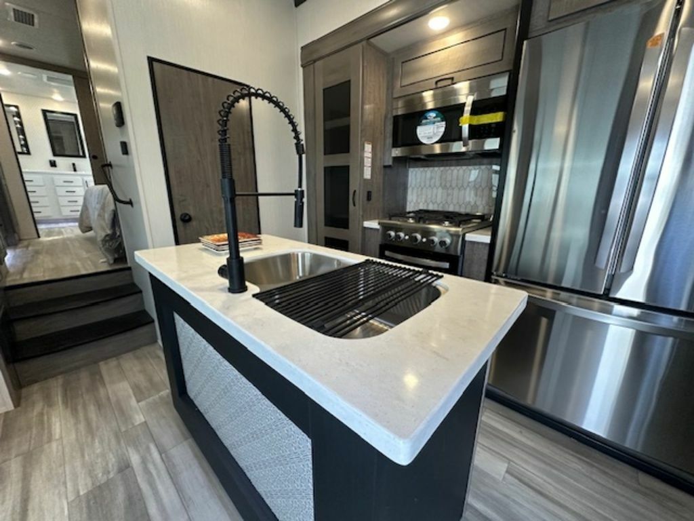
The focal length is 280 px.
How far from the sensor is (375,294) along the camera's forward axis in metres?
0.83

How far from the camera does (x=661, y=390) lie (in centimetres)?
119

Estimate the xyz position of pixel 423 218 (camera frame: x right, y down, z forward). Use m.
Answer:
(0.58, -0.32, 2.15)

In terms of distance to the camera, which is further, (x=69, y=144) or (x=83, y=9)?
(x=69, y=144)

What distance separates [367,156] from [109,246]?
2.68 meters

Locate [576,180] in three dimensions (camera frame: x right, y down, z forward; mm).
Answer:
(1015, -355, 1256)

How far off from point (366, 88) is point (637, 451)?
2.64 metres

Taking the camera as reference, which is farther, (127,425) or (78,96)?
(78,96)

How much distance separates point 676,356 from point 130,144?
3075mm

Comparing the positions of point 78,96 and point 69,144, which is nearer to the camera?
point 78,96

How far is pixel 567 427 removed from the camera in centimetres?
151

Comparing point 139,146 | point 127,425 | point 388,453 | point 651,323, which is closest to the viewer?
point 388,453

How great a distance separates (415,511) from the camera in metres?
0.62

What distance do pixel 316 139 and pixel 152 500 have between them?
257 centimetres

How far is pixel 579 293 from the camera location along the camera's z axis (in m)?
1.34

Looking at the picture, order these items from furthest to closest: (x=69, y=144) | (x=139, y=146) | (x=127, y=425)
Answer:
(x=69, y=144), (x=139, y=146), (x=127, y=425)

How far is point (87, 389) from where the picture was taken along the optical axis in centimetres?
182

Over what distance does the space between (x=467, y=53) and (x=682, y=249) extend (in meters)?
1.62

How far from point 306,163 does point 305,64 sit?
86 centimetres

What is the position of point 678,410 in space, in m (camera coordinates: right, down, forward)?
(1.37, 0.62, 1.17)

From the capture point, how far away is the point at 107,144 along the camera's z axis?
2.54 m

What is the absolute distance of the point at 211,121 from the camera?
7.27 ft

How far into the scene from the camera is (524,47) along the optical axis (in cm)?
133
